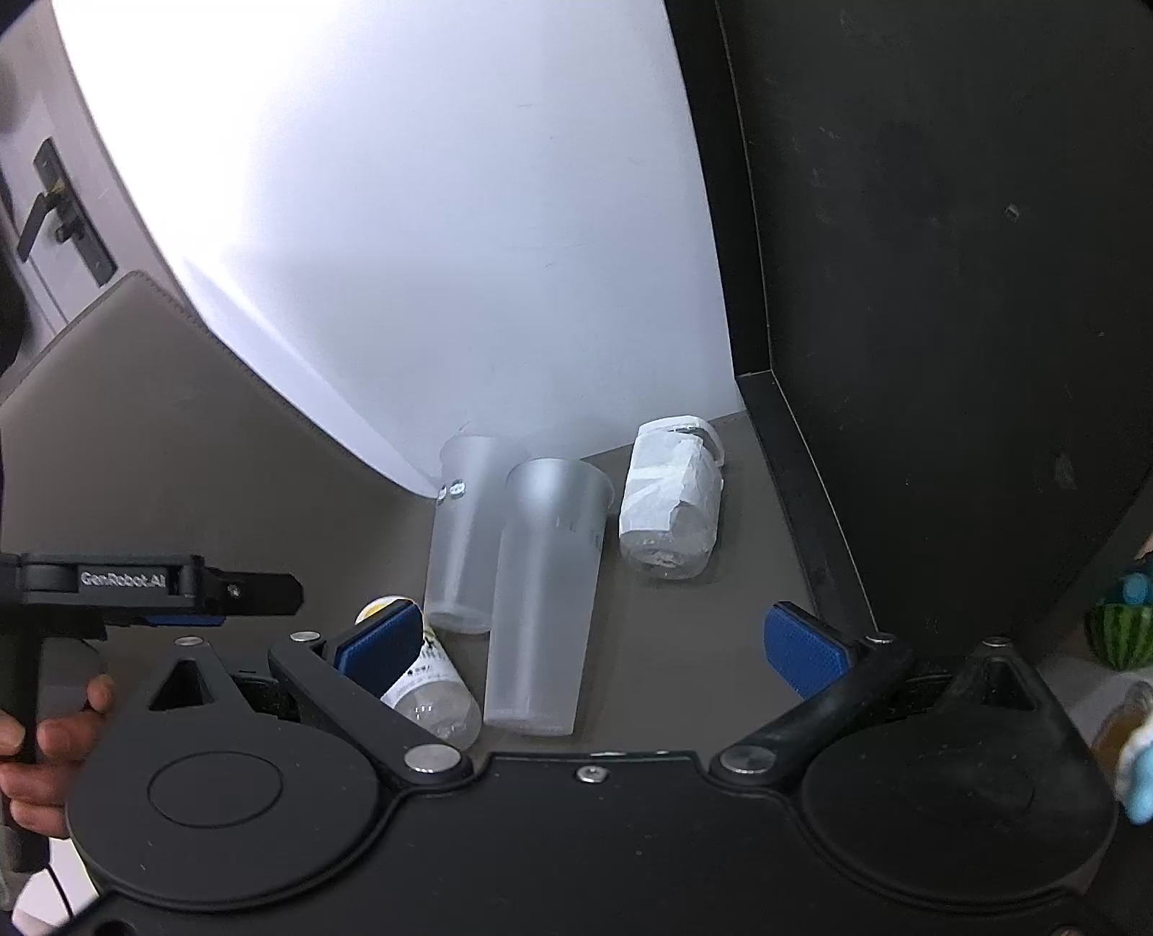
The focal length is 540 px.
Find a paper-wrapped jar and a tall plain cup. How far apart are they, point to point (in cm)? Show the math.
Paper-wrapped jar: at (671, 512), depth ≈ 33.2 cm
Tall plain cup: at (545, 598), depth ≈ 33.1 cm
Gap in the image plane ≈ 9.6 cm
Depth gap = 33.2 - 33.1 = 0.1 cm
Total distance = √(gap in the image plane² + depth gap²) = √(9.6² + 0.1²) = 9.6 cm
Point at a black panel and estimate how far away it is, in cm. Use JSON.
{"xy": [937, 325], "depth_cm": 15.0}
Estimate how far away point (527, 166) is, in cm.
33.6
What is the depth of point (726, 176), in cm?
32.6
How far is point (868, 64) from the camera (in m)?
0.12
